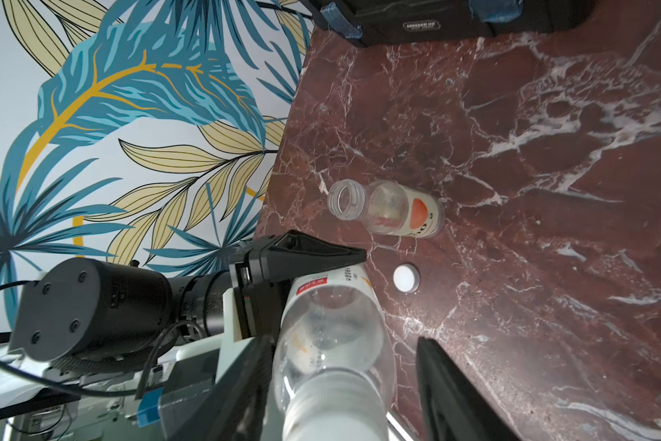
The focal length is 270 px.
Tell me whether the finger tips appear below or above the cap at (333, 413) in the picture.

above

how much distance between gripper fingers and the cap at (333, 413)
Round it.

0.02 metres

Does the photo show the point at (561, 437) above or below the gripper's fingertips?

below

